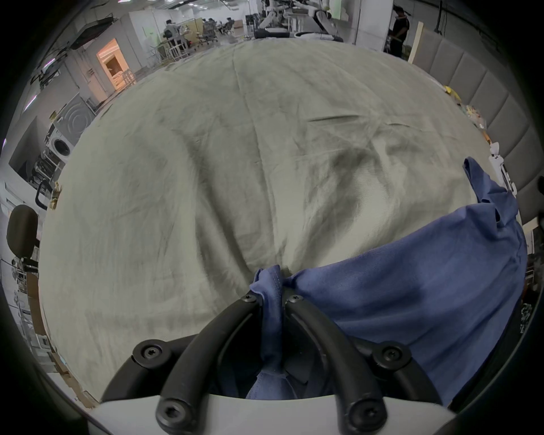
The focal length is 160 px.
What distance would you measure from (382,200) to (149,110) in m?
0.362

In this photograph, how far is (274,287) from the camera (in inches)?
3.39

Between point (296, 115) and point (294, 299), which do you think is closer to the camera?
point (294, 299)

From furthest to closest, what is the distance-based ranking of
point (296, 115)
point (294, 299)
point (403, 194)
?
point (296, 115)
point (403, 194)
point (294, 299)

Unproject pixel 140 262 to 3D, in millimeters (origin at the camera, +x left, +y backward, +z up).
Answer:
(107, -99, -36)

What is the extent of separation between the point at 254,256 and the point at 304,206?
0.153ft

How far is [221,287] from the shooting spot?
92 millimetres

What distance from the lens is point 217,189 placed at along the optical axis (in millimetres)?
116

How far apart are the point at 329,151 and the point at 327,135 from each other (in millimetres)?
21

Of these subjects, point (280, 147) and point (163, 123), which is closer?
point (280, 147)

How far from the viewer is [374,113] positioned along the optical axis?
5.85 inches

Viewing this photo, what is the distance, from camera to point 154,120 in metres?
0.168

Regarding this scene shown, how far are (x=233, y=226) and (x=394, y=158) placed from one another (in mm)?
159

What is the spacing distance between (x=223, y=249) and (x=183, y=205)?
0.160ft

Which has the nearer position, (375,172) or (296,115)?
(375,172)

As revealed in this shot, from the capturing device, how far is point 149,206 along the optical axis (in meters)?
0.116

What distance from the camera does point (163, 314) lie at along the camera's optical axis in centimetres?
8.5

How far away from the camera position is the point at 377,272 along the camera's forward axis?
0.297 feet

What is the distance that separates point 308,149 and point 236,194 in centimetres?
7.0

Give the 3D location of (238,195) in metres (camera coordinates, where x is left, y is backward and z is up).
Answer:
(0.024, -0.113, 0.016)

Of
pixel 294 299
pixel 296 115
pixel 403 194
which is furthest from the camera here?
pixel 296 115

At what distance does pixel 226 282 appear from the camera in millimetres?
93

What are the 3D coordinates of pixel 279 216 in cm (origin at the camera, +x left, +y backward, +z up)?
(-0.5, -10.9, 0.1)
